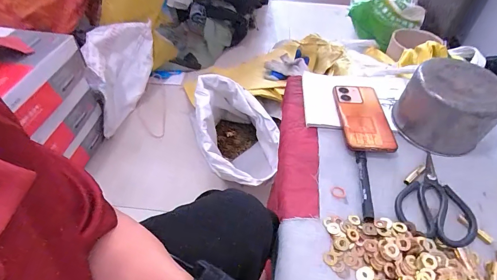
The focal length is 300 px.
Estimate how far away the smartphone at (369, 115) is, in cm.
51.7
